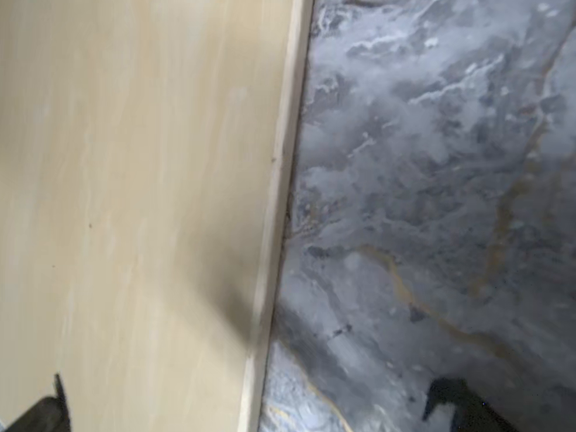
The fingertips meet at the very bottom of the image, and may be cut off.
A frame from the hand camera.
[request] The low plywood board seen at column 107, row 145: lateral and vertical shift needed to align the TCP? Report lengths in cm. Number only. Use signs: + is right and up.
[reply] (-6.9, +2.9)
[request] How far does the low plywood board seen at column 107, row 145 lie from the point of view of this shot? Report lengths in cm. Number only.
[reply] 17.4
